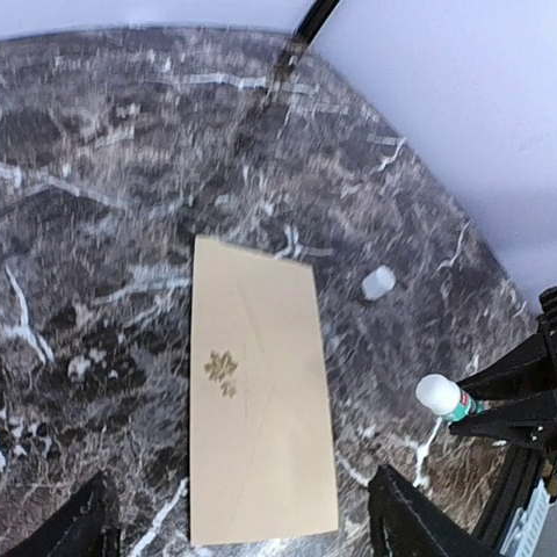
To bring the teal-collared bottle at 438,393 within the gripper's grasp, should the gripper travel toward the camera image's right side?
yes
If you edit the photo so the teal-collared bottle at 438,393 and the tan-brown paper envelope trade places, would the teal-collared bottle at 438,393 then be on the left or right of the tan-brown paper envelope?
left
